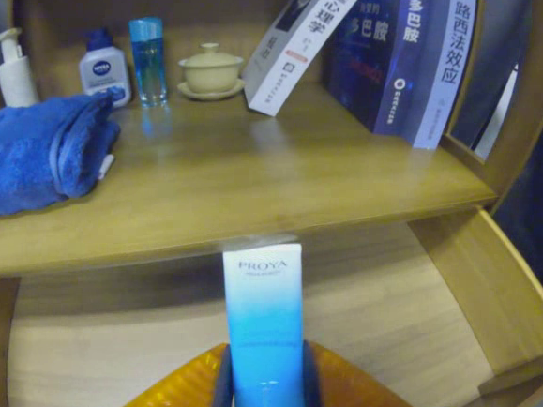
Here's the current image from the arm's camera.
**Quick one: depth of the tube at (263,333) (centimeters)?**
~12.8cm.

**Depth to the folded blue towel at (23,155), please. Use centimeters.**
~16.4cm.

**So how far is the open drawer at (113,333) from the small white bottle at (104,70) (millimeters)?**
~346mm.

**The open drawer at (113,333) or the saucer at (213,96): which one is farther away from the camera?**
The saucer.

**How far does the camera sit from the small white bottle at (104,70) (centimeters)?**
~31.1cm.

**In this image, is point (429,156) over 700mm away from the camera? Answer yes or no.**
No.

